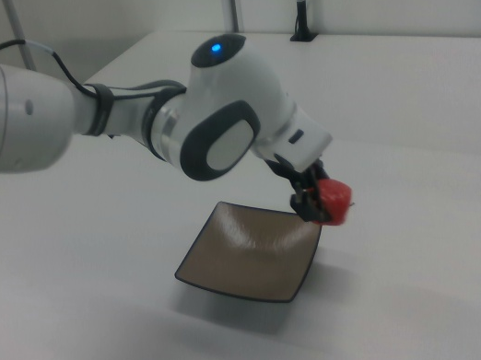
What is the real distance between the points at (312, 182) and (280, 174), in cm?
5.6
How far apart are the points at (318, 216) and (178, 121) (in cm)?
27.4
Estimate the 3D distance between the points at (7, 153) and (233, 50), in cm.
28.2
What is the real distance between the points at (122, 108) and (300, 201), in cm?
28.2
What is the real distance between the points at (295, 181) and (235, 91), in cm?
20.1
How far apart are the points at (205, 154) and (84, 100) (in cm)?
15.8
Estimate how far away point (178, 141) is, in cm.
66.2
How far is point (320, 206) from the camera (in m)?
0.825
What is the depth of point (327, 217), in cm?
85.1
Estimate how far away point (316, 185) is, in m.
0.813
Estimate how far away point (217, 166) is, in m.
0.670
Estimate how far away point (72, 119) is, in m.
0.570
